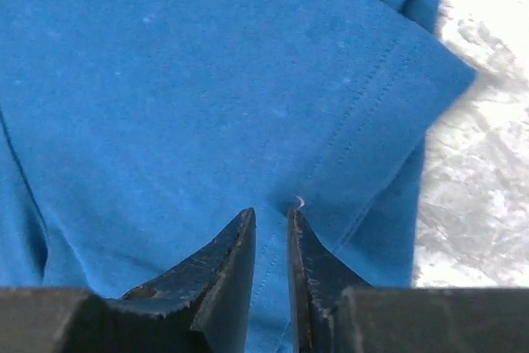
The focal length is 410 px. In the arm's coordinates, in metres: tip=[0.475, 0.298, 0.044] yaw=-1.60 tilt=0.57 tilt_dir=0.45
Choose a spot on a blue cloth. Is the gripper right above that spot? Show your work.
Blue cloth: at (153, 80)
Where the gripper would land: (285, 198)
Error right in the picture ≈ -0.055 m
Error up in the picture ≈ 0.045 m
Picture right, in the arm's axes = (cos(yaw), sin(yaw)) = (cos(-1.60), sin(-1.60)) = (-0.029, -1.000)
Picture up, in the arm's axes = (-sin(yaw), cos(yaw)) = (1.000, -0.029)
Move = error right × picture right + error up × picture up = -0.055 × (-0.029, -1.000) + 0.045 × (1.000, -0.029) = (0.047, 0.054) m
New position = tip + move = (0.475, 0.298) + (0.047, 0.054) = (0.522, 0.352) m
Length of the move = √(0.047² + 0.054²) = 0.072 m
Lined up (within 0.02 m)? 0.072 ≥ 0.02, so no
